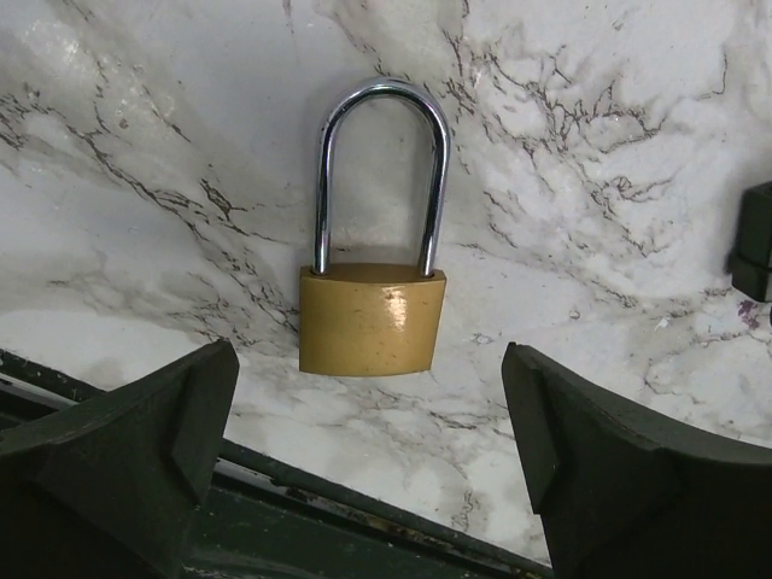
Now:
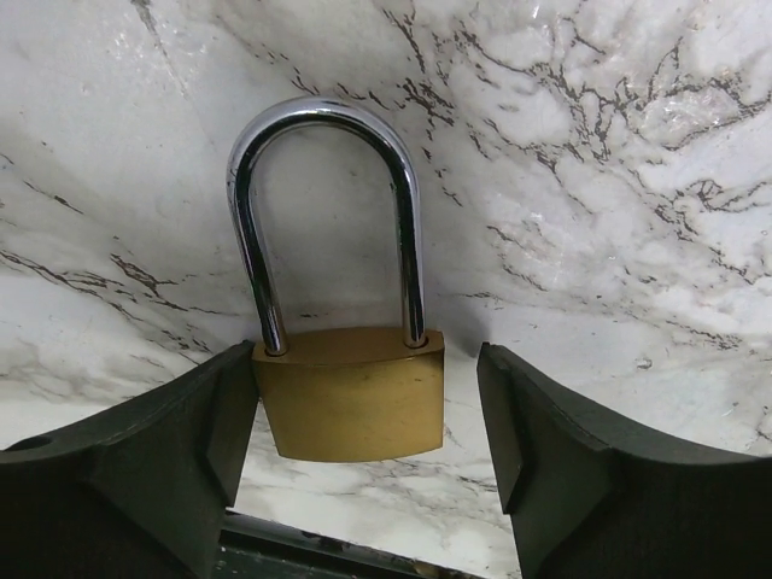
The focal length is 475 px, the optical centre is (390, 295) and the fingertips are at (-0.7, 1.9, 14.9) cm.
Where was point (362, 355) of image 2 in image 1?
[387, 279]
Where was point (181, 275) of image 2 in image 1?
[252, 204]
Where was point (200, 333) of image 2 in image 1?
[253, 257]
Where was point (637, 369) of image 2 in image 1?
[570, 319]
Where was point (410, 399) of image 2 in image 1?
[416, 320]
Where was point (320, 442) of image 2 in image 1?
[341, 353]
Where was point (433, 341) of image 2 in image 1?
[438, 275]
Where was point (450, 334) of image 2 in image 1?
[447, 274]
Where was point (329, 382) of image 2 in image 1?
[360, 299]
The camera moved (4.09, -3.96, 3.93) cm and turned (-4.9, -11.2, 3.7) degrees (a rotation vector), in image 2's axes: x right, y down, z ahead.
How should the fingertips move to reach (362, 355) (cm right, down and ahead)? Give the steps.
Same point in image 1: (387, 279)
Lens distortion: small
Corrected for the turn = (387, 279) rotated by (4.9, 11.2, -3.7) degrees = (479, 235)
Shift in y = 235 - 355 = -120 px
Pixels from centre = 235 - 295 = -60 px
Depth = (focal length × move down - pixels from centre × move ahead) / shift = (475 × (-3.96) - (-60) × 3.93) / (-120) = (-1881 - (-235.8)) / (-120) = -1645.2 / (-120) = 13.7 cm
Right of the camera = (x - centre x) × depth / focal length = (362 - 390) × 13.7 / 475 = -0.8 cm
Down from the camera = (y - centre y) × depth / focal length = (355 - 295) × 13.7 / 475 = 1.7 cm
Offset = (right, down, depth) - fingertips = (-0.8, 1.7, 13.7) - (-0.7, 1.9, 14.9) = (-0.1, -0.2, -1.2) cm
Is that point where the fingertips would close? maybe
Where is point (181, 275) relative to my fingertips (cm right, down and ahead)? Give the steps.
Same point in image 1: (252, 204)
Lens distortion: small
Corrected for the turn = (252, 204) rotated by (4.9, 11.2, -3.7) degrees = (340, 171)
Shift in x = 340 - 181 = 159 px
Pixels from centre = 340 - 390 = -50 px
Depth = (focal length × move right - pixels from centre × move ahead) / shift = (475 × 4.09 - (-50) × 3.93) / 159 = (1942.75 - (-196.5)) / 159 = 2139.25 / 159 = 13.5 cm
Right of the camera = (x - centre x) × depth / focal length = (181 - 390) × 13.5 / 475 = -5.9 cm
Down from the camera = (y - centre y) × depth / focal length = (275 - 295) × 13.5 / 475 = -0.6 cm
Offset = (right, down, depth) - fingertips = (-5.9, -0.6, 13.5) - (-0.7, 1.9, 14.9) = (-5.2, -2.5, -1.4) cm
Is that point where the fingertips would close? no
